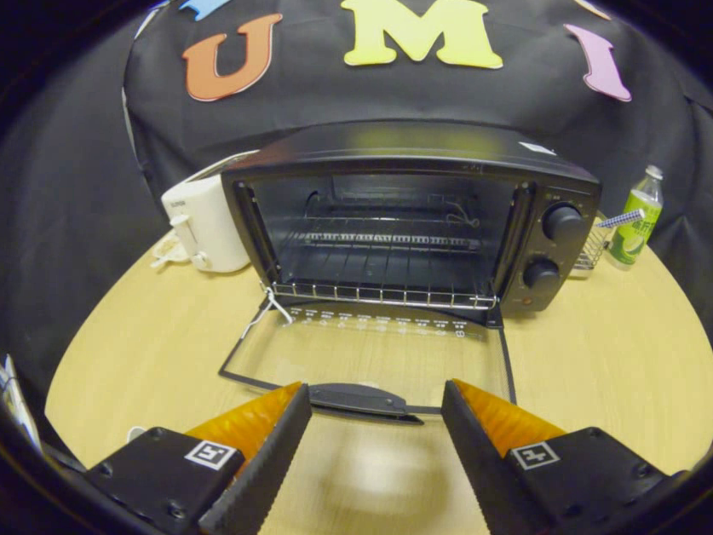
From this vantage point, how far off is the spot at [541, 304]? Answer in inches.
9.4 inches
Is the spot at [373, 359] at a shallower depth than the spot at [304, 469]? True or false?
False
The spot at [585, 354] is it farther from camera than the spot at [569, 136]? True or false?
False
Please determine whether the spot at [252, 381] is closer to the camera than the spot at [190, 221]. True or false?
True
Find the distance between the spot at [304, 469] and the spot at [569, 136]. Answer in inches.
32.5 inches
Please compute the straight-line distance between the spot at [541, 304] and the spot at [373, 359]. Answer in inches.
7.5 inches
